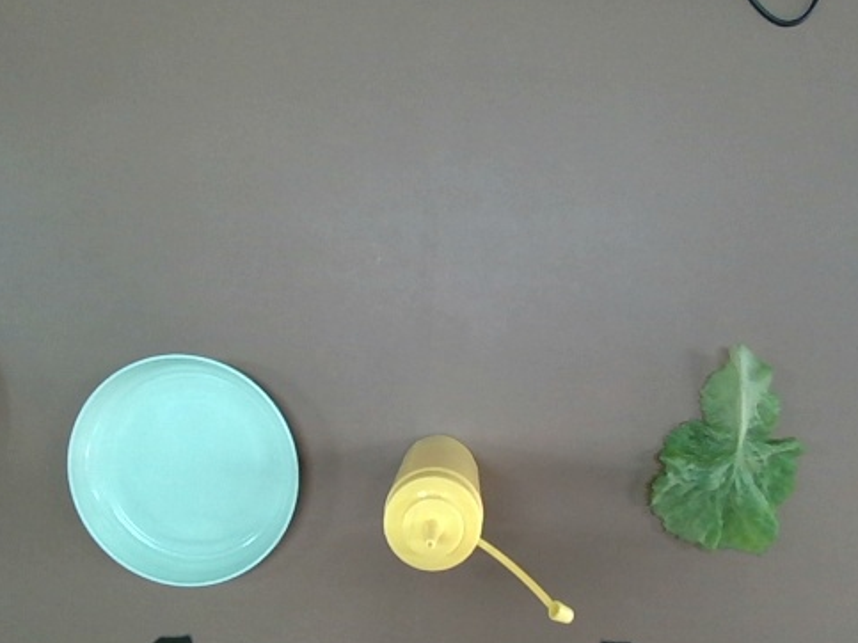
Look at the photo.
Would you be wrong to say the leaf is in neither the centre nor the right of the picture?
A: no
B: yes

B

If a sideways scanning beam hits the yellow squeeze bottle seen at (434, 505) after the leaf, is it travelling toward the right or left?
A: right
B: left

B

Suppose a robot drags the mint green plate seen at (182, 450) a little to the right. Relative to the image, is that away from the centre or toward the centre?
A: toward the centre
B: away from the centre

A

